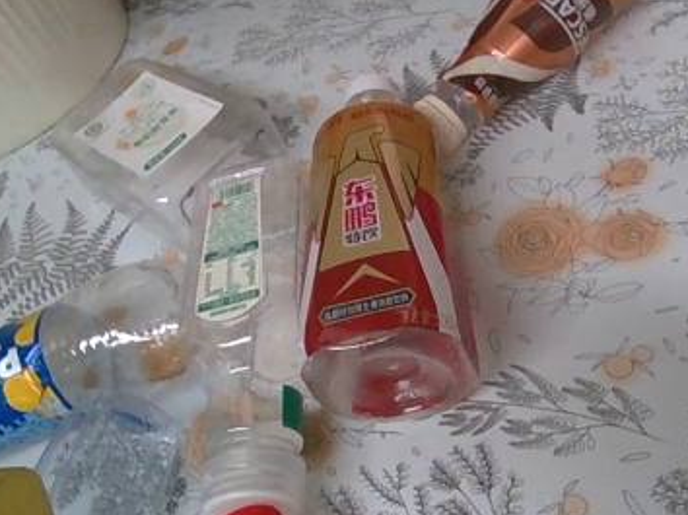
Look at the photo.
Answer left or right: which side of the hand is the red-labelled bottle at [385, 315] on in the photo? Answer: left
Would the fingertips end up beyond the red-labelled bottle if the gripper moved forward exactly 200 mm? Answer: yes
